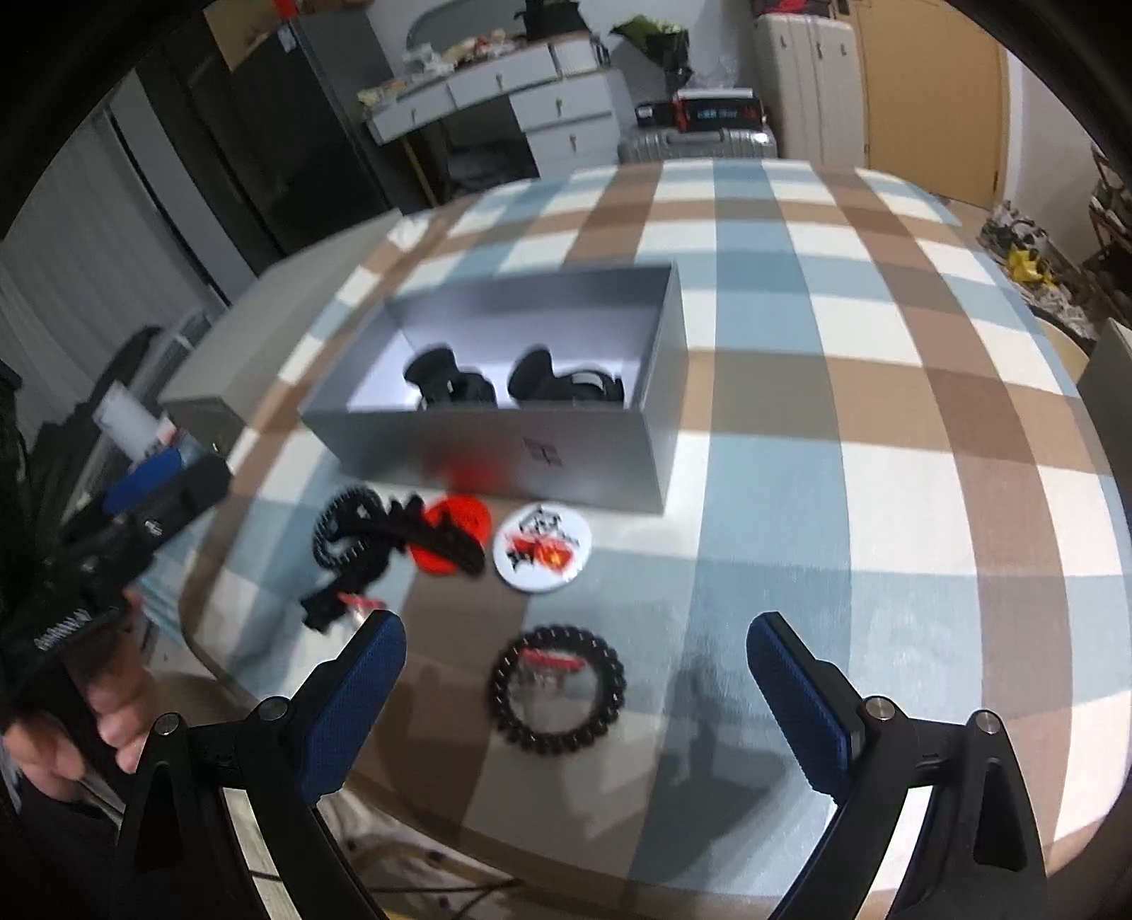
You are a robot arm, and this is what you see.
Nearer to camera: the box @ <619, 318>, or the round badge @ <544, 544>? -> The round badge
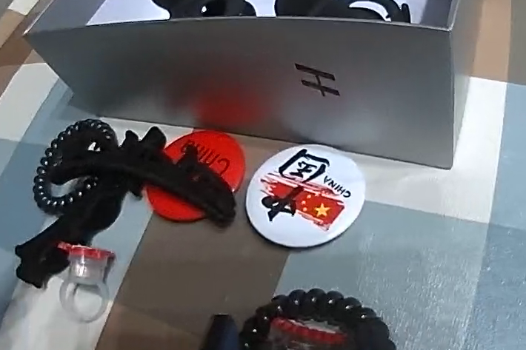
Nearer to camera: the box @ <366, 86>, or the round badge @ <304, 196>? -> The box
